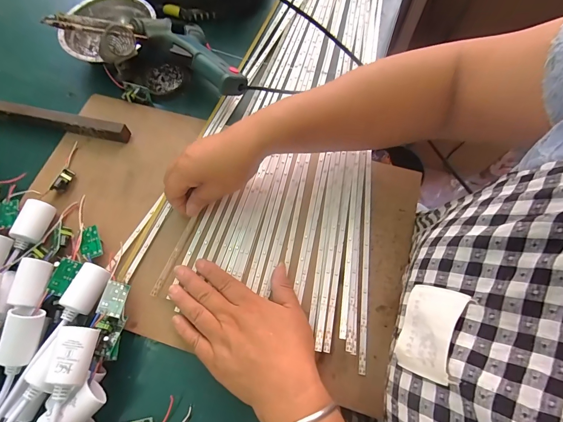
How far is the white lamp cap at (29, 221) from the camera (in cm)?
34.2
